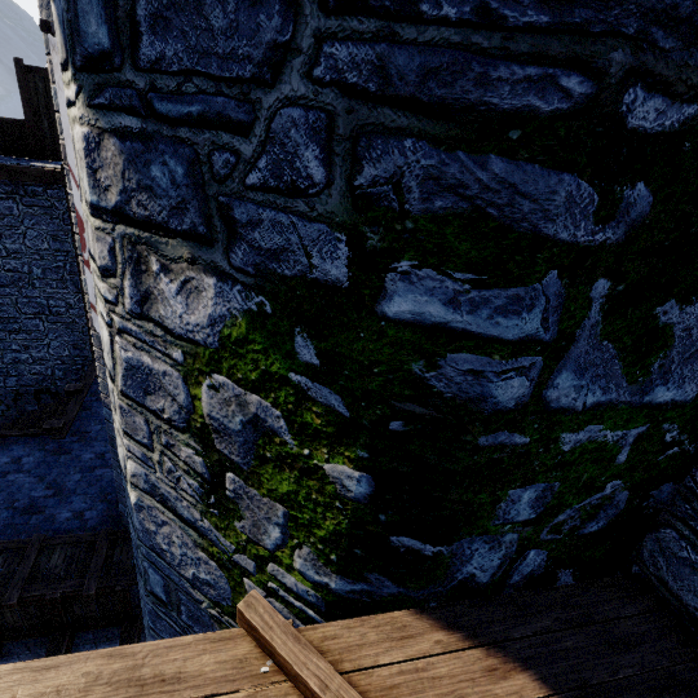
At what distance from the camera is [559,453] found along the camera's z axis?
2331 millimetres

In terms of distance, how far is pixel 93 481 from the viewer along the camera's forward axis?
306 inches

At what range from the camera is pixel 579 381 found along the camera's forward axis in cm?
209

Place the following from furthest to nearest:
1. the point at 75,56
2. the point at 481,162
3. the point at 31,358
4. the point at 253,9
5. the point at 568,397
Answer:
the point at 31,358 → the point at 75,56 → the point at 568,397 → the point at 253,9 → the point at 481,162

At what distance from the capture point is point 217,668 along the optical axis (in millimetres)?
2094

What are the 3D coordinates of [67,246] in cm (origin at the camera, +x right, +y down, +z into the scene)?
(-697, -254, 996)

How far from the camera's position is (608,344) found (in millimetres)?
2013

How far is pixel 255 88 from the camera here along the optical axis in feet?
5.99

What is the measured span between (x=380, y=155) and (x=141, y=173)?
5.05 feet

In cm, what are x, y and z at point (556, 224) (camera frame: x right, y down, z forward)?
(79, -48, 162)

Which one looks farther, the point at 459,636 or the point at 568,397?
the point at 459,636

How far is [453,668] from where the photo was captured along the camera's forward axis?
2.30 m

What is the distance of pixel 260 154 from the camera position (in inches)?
75.9

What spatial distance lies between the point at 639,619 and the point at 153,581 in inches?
175

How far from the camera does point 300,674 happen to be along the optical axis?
79.0 inches

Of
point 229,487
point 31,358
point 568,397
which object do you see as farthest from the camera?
point 31,358

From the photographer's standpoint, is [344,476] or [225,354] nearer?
[344,476]

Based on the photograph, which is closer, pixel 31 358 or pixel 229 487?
pixel 229 487

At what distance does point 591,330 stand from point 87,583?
7454mm

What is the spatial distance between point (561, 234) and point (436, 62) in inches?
30.8

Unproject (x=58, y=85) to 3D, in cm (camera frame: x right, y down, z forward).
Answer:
(-242, -219, 336)

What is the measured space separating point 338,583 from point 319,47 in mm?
2973

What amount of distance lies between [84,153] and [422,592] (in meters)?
3.56
